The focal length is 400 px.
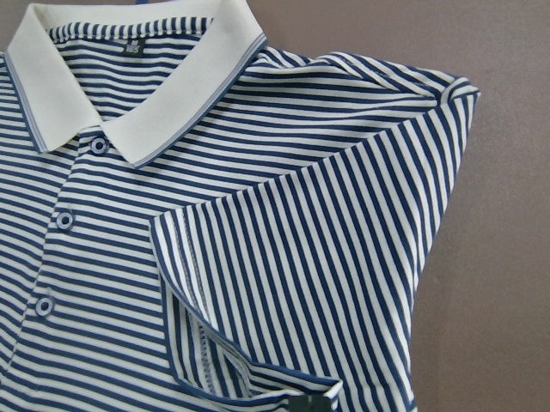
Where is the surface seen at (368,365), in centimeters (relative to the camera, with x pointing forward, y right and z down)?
(17.2, 4.0, 6.9)

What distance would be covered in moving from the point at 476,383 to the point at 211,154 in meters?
0.173

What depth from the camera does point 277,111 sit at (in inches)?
8.97

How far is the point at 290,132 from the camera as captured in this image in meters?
0.220

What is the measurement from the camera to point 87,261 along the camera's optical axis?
0.224 metres

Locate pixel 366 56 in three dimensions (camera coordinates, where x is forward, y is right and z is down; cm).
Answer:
(23.0, 5.2, -8.6)

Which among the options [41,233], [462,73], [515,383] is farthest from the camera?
[41,233]

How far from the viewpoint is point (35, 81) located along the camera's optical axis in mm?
269

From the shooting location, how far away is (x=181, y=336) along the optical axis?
0.197 meters

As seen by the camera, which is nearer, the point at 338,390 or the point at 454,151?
the point at 338,390

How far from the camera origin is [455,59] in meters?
0.216

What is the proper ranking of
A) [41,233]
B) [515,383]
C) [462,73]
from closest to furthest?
[515,383] → [462,73] → [41,233]

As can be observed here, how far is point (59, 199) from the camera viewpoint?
0.773 feet

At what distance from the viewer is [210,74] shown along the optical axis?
0.770ft

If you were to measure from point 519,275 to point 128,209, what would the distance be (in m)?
0.204

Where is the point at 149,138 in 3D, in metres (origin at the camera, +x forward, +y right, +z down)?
(0.233, -0.074, -0.039)

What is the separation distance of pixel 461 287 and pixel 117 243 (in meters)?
0.181

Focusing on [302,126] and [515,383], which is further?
[302,126]

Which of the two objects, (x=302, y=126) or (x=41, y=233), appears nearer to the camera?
(x=302, y=126)

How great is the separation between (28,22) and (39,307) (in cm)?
19.6

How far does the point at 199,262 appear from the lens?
0.207m

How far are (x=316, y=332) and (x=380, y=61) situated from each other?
0.481 feet

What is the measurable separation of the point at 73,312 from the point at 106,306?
0.067 feet
